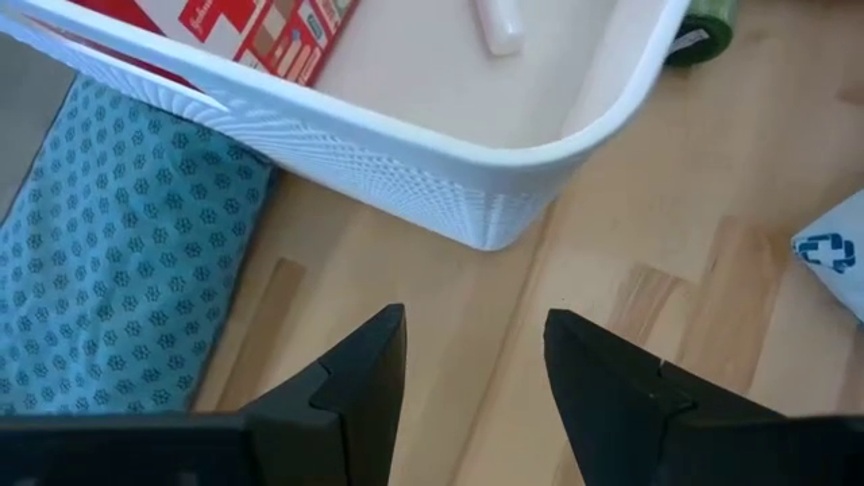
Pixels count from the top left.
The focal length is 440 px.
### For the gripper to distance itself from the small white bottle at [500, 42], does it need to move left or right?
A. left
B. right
A

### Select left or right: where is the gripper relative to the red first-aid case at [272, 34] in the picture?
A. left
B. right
B

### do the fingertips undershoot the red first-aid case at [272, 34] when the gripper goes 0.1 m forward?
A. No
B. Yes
B

